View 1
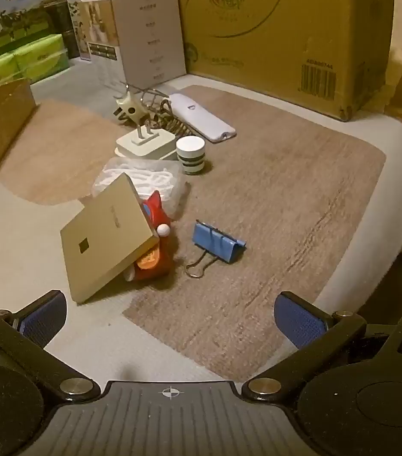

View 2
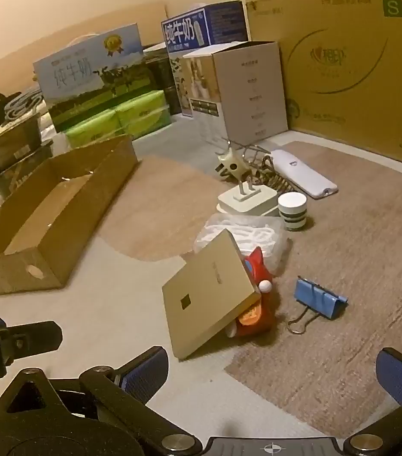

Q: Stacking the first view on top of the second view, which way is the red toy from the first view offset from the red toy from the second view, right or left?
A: left
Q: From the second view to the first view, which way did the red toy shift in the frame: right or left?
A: left
